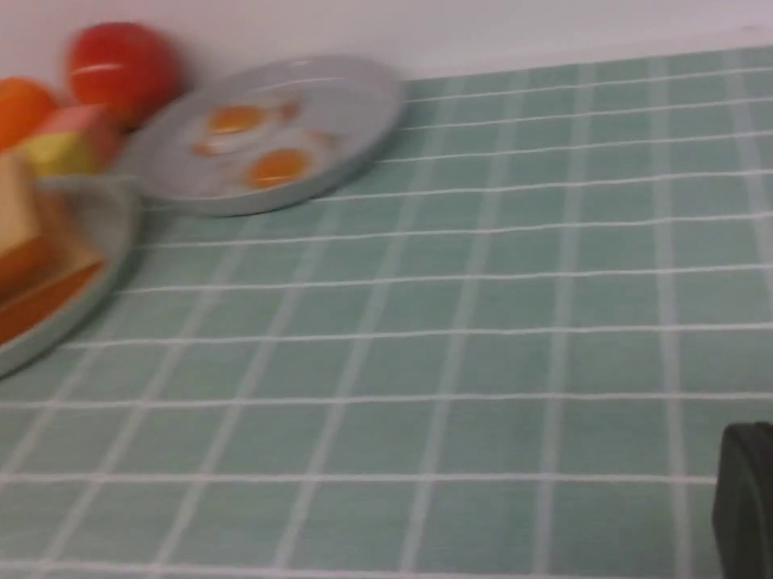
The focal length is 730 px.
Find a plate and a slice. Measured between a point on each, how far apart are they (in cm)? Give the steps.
Plate: pixel (348, 89), depth: about 55.9 cm
Slice: pixel (4, 322), depth: about 38.3 cm
Gap across the image: about 22.8 cm
Depth gap = 55.9 - 38.3 = 17.6 cm
Straight-line distance = sqrt(gap across the image^2 + depth gap^2) = sqrt(22.8^2 + 17.6^2) = 28.8 cm
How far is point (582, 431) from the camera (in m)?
0.30
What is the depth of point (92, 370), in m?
0.38
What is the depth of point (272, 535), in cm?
28.4
